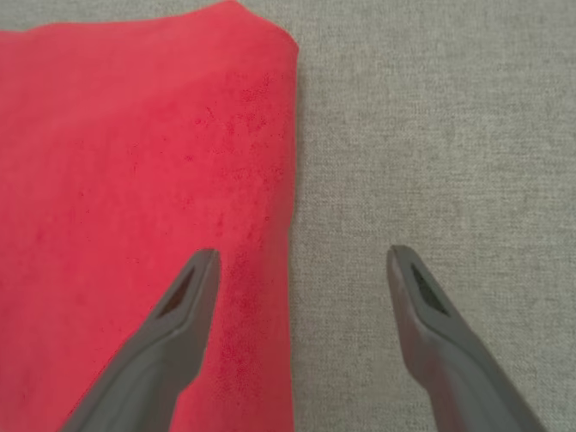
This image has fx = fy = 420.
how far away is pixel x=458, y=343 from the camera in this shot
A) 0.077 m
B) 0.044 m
A)
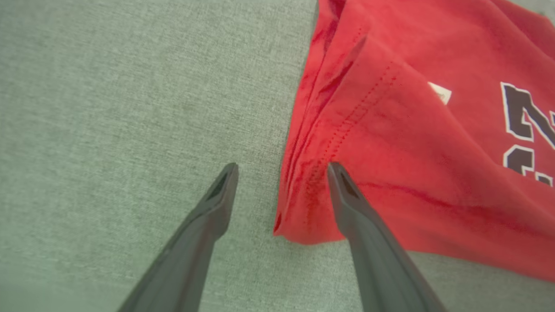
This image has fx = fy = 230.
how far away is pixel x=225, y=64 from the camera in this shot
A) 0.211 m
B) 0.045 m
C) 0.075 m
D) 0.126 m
D)
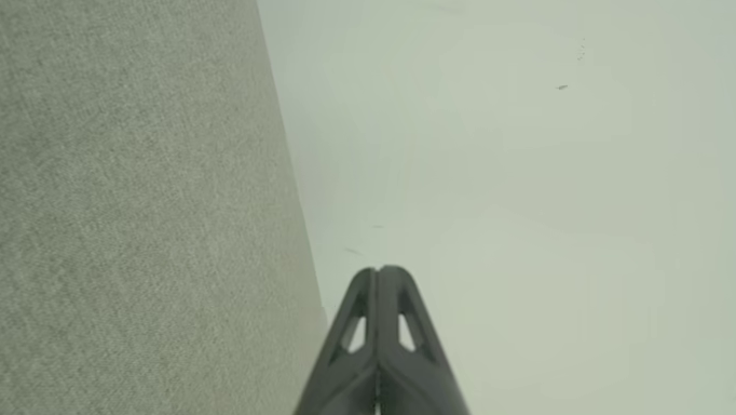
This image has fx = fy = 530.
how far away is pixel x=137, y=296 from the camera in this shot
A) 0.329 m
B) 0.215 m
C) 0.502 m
B)
